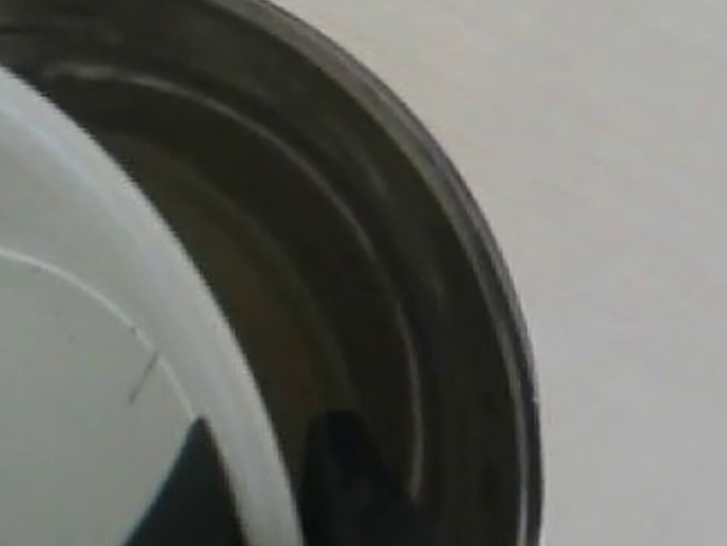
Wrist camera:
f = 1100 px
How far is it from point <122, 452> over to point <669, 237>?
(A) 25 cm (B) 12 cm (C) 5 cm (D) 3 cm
B
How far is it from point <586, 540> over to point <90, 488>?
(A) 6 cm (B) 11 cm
B
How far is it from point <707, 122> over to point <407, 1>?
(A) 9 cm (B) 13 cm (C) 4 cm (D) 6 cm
D
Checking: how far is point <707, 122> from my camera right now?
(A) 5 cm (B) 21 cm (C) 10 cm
B
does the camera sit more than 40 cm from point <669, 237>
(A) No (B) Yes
A
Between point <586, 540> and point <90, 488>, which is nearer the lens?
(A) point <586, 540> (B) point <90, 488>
B
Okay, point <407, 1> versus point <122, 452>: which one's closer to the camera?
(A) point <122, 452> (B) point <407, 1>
A
